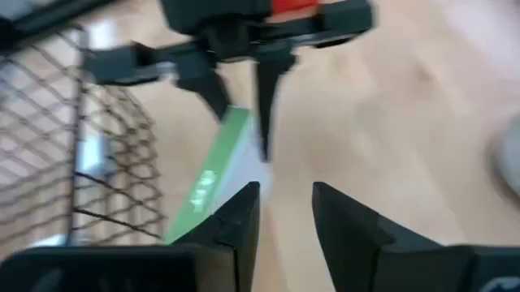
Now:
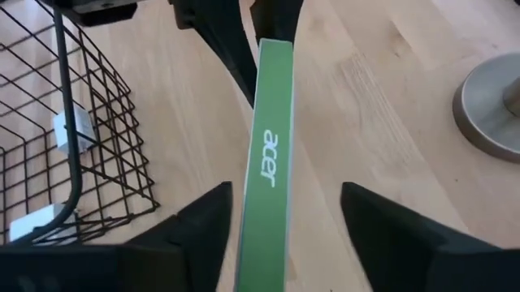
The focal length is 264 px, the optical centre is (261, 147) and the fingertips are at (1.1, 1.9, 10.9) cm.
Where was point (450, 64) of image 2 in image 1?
[488, 107]
